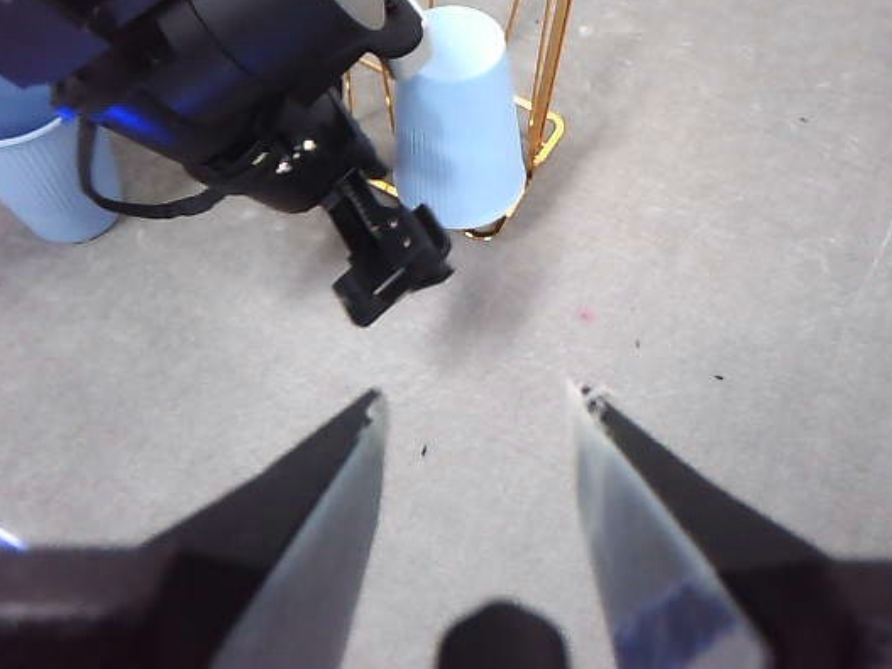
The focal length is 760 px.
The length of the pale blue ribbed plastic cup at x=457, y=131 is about 12.3 centimeters.
